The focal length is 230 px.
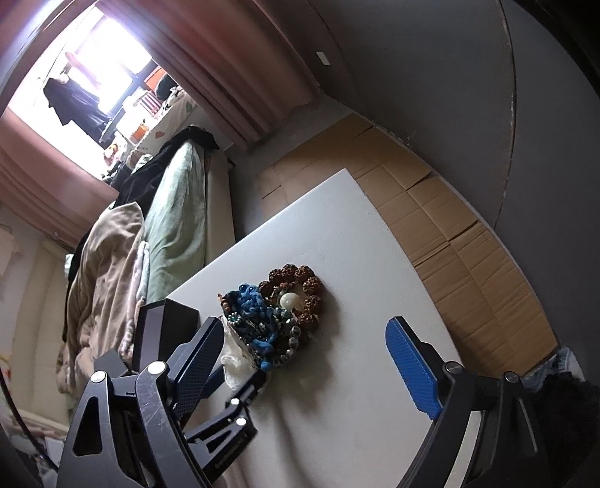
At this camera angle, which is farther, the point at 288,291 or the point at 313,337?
the point at 288,291

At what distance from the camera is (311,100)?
1.313 meters

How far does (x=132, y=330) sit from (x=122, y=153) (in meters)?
2.153

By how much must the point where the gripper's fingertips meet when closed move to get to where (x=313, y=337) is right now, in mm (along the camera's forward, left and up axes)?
(81, -9, -38)

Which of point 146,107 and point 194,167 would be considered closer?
point 194,167

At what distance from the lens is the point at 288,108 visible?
133.9 cm

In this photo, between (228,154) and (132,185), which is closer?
(132,185)

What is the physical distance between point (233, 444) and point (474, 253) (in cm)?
69.0

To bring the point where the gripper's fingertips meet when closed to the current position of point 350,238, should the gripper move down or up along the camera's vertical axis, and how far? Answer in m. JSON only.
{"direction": "up", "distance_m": 0.056}

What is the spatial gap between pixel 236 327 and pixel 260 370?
0.047m

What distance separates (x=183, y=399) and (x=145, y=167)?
1.300 metres

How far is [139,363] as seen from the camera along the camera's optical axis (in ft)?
0.908

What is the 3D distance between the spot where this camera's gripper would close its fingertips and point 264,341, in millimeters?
85

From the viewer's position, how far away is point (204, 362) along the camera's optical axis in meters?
0.085

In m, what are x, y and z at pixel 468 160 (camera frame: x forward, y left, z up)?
(0.457, -0.441, 0.261)

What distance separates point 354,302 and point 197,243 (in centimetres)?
62.1

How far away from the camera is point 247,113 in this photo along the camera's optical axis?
125.7cm

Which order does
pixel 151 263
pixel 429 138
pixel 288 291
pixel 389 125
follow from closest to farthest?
pixel 288 291 < pixel 151 263 < pixel 429 138 < pixel 389 125

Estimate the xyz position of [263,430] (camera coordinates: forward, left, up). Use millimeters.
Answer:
(188, 41, -178)

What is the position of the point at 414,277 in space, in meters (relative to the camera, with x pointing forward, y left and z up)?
(0.180, -0.094, -0.016)

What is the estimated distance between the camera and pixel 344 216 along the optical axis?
0.249 metres

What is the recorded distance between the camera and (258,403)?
206 mm

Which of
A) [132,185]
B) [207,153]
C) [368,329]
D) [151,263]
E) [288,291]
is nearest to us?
[368,329]

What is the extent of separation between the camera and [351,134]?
1.021 m

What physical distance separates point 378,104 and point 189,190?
84.2 cm

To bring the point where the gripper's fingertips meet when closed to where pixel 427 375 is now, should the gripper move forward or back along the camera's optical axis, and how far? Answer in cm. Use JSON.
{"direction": "back", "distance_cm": 6.2}

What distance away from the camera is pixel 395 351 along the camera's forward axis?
3.90 inches
